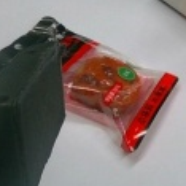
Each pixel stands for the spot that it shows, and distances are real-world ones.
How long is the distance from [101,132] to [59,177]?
0.05 m

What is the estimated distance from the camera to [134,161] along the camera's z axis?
0.27 metres

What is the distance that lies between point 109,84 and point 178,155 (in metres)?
0.08

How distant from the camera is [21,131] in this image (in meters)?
0.08

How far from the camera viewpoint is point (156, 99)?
0.31 meters

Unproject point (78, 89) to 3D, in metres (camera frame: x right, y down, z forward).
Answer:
(-0.011, -0.003, 0.293)

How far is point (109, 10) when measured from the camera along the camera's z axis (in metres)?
0.42

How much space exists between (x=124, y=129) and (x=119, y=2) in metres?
0.22

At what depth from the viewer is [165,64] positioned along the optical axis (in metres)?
0.36

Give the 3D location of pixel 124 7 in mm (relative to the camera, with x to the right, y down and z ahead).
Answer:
(41, -108, 429)

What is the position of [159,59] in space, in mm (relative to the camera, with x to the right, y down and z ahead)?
(73, -36, 366)

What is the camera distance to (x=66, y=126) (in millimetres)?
291

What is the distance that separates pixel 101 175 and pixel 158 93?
96 mm

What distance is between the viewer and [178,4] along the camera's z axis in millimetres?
420

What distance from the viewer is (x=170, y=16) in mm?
427

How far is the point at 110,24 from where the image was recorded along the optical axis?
1.310 feet
